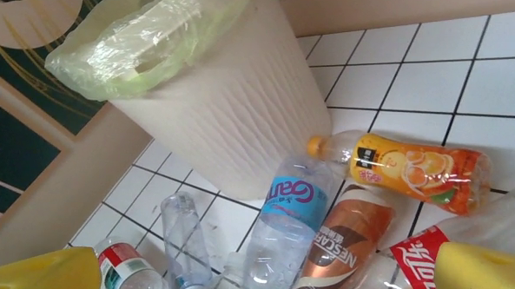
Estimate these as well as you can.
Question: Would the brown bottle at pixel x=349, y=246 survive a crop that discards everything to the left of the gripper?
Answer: yes

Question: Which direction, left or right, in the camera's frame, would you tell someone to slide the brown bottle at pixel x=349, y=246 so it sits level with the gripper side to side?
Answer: left

